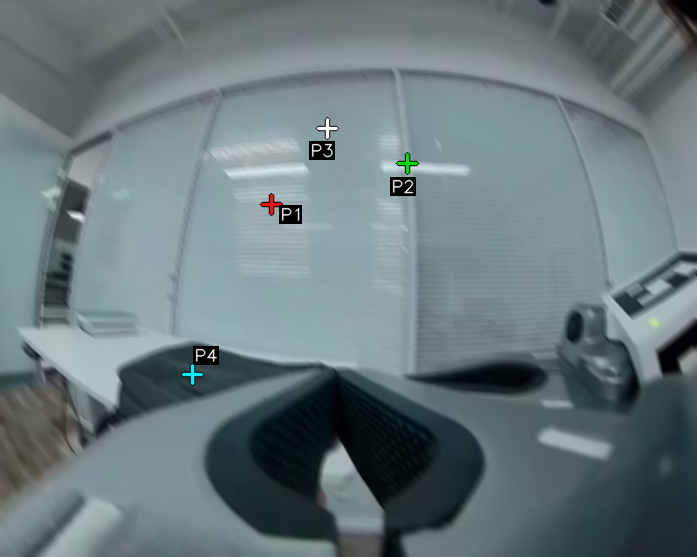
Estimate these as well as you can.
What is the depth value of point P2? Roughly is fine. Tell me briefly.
That's 39 inches.
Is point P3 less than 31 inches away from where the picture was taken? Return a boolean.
False
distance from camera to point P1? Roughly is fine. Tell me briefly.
I'd estimate 39 inches.
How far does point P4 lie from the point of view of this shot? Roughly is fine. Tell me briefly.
I'd estimate 16 inches.
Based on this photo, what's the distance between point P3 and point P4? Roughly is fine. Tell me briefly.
That's roughly 47 inches.
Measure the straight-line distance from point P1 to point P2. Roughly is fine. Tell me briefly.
Roughly 26 inches in a straight line.
